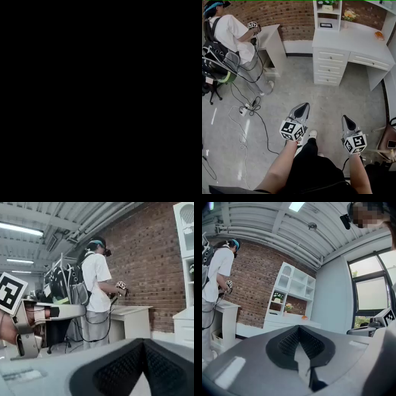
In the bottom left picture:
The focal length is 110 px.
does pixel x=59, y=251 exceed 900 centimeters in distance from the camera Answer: No
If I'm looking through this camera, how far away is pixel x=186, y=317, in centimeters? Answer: About 59.4 centimeters
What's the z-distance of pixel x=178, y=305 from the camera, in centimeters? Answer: About 117.7 centimeters
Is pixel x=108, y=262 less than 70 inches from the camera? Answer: No
